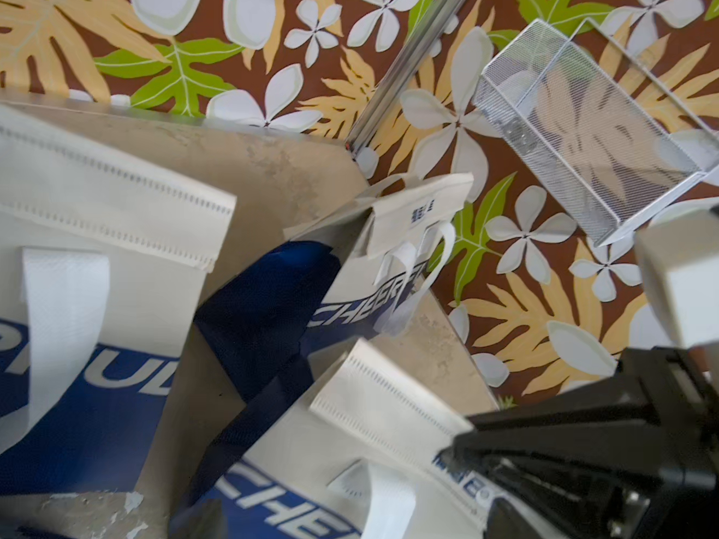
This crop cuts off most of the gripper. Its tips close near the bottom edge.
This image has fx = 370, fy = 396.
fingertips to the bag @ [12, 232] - left 12.4 centimeters, up 5.3 centimeters and forward 6.7 centimeters
